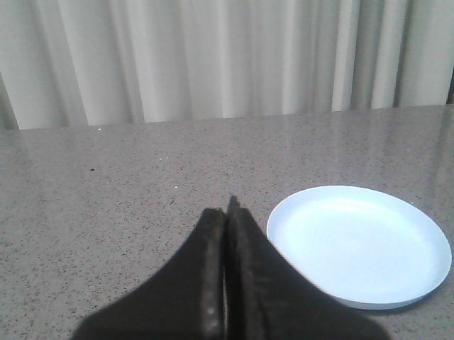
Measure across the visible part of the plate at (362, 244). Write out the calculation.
True span ≈ 18.1 cm
Edge pixels: (288, 197), (433, 290)
Span in pixels = √((433 - 288)² + (290 - 197)²) = 172 px
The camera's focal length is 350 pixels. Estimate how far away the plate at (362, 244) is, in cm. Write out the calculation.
Depth = focal length · true span / span in pixels = 350 · 18.1 / 172 = 36.8 cm
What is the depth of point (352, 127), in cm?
67.6
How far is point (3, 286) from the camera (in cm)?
36.9
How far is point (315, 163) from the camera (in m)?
0.56
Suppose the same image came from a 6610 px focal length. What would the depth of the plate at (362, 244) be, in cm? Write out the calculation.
Depth = focal length · true span / span in pixels = 6610 · 18.1 / 172 = 695.6 cm
